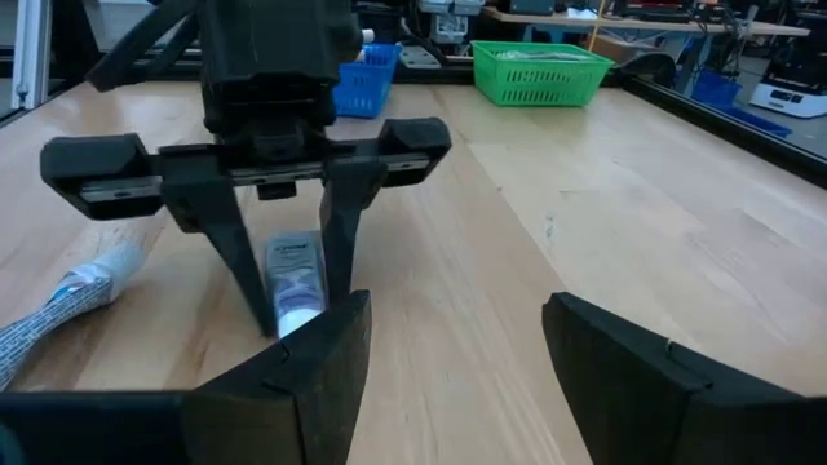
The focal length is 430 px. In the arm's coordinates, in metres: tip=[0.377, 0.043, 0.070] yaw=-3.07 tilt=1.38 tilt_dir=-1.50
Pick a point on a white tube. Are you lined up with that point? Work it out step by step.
White tube: pixel (91, 286)
Where the gripper would land if lowered straight down: below the image
Gap right in the image ≈ -0.157 m
Gap up in the image ≈ 0.065 m
Image right, in the arm's axes = (cos(yaw), sin(yaw)) = (cos(-3.07), sin(-3.07)) = (-0.997, -0.072)
Image up, in the arm's axes = (-sin(yaw), cos(yaw)) = (0.072, -0.997)
Move = gap right · image right + gap up · image up = -0.157 · (-0.997, -0.072) + 0.065 · (0.072, -0.997) = (0.161, -0.054) m
New position = tip + move = (0.377, 0.043) + (0.161, -0.054) = (0.538, -0.011) m
Length of the move = √(0.161² + (-0.054)²) = 0.170 m
Lined up (within 0.02 m)? 0.170 ≥ 0.02, so no
